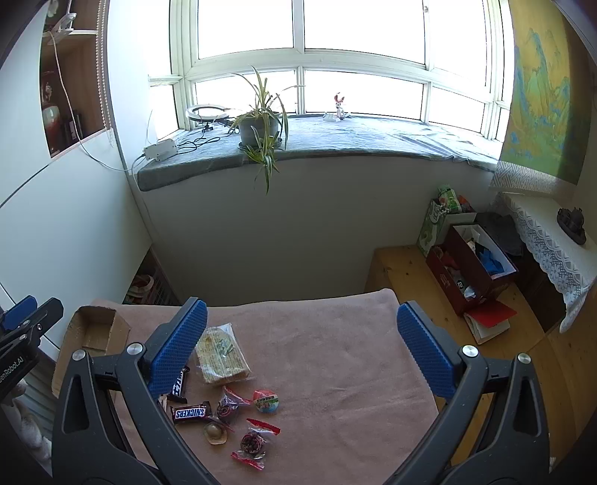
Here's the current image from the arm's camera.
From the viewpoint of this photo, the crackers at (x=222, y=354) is 34.9 cm away.
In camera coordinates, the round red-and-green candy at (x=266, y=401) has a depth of 29.5 cm.
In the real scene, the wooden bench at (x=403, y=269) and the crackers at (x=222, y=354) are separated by 75.1 cm, point to point.
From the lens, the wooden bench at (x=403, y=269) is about 85.3 cm away.
